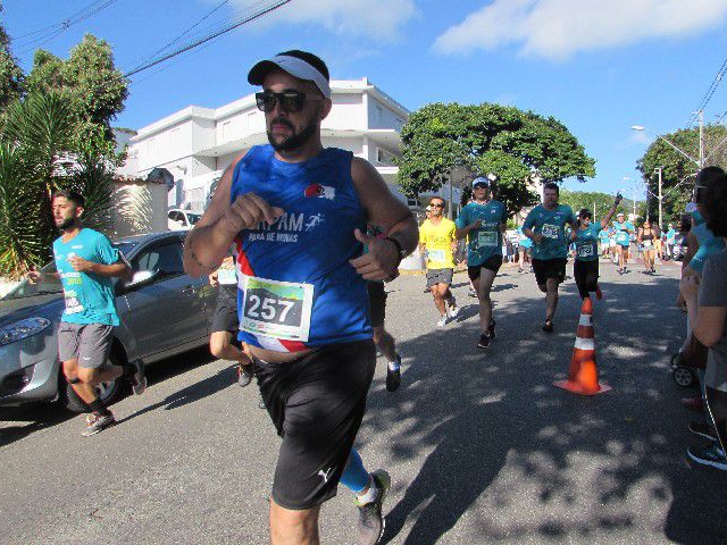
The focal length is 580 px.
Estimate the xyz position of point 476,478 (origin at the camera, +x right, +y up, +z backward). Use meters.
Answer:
(0.67, -1.22, -3.42)

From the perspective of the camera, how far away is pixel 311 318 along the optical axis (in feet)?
7.16

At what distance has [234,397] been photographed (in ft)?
18.6

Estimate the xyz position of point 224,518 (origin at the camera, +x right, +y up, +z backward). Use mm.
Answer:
(-757, -1339, -3187)

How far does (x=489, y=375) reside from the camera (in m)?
5.64

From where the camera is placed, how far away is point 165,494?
3.58 m

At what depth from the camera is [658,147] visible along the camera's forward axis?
6276cm

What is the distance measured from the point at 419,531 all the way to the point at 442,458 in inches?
35.0

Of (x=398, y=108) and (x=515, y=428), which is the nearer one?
(x=515, y=428)

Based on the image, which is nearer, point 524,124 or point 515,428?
point 515,428

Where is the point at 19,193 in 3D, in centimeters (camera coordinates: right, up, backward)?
(-692, 159, -1191)

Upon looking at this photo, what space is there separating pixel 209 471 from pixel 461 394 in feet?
7.34

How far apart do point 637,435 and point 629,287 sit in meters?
10.1

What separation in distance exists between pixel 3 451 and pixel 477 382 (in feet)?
13.4

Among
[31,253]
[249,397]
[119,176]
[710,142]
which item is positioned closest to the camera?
[249,397]

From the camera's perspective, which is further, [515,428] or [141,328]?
[141,328]

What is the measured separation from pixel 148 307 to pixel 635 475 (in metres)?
4.99

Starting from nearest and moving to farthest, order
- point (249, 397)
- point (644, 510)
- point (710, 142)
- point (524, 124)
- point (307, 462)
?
point (307, 462) → point (644, 510) → point (249, 397) → point (524, 124) → point (710, 142)

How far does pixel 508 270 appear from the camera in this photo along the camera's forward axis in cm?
2201

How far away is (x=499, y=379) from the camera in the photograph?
5471 millimetres

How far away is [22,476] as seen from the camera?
4.20 m

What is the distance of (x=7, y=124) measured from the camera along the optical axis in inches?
488

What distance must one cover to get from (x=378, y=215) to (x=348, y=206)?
0.16 meters
